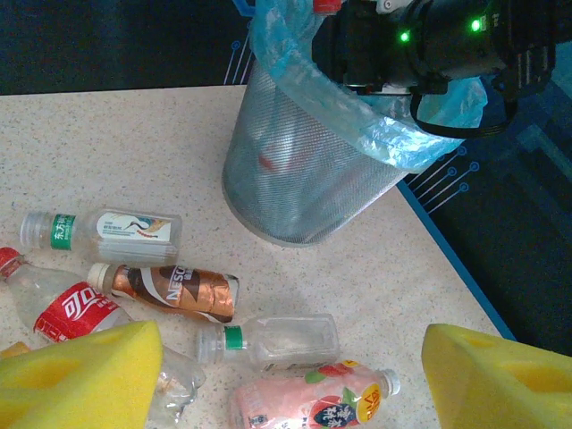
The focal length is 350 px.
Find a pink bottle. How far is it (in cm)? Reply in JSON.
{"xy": [313, 407], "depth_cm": 36.5}
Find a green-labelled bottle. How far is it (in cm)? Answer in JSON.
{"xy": [107, 230], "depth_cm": 37.8}
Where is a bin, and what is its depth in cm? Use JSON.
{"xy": [304, 170], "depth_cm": 37.8}
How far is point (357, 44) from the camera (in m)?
0.264
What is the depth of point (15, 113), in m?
0.470
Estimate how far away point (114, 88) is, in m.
0.553
